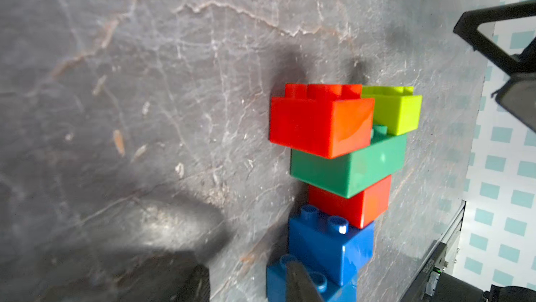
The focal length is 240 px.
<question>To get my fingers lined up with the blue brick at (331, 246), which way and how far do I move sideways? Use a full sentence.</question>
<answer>For the fingers to line up with the blue brick at (331, 246), the hand should shift 4.0 centimeters right.</answer>
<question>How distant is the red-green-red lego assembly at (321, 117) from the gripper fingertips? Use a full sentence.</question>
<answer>The red-green-red lego assembly at (321, 117) is located 6.6 centimeters from the end effector's fingertips.</answer>
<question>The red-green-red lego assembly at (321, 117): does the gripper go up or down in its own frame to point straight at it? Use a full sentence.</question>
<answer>For pointing at the red-green-red lego assembly at (321, 117), the required vertical shift in the tool frame is up.</answer>
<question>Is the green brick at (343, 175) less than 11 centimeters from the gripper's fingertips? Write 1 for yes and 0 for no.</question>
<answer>1</answer>
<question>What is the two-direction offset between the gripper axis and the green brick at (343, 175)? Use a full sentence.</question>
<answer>The alignment correction needed for the green brick at (343, 175) in the end effector's frame is 4.2 centimeters right and 2.8 centimeters up.</answer>
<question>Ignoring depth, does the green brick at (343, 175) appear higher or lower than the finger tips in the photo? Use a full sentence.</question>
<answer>In the photo, the green brick at (343, 175) appears higher than the finger tips.</answer>
